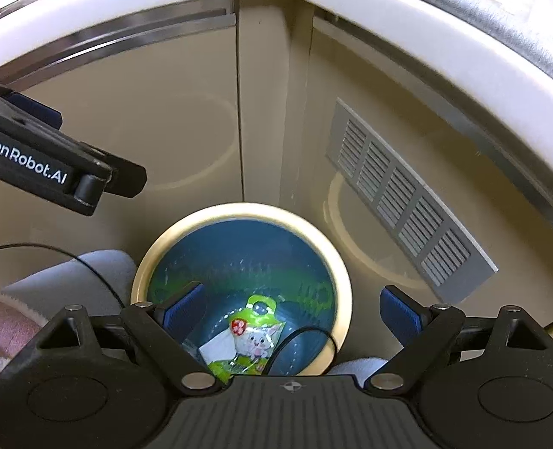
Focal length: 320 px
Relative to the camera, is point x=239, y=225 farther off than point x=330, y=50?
yes
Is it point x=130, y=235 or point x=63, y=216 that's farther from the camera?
Point x=130, y=235 is further.
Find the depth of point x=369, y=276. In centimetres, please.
Somewhere near 39.0 cm.
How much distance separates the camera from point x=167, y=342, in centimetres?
Depth: 7.3 cm.
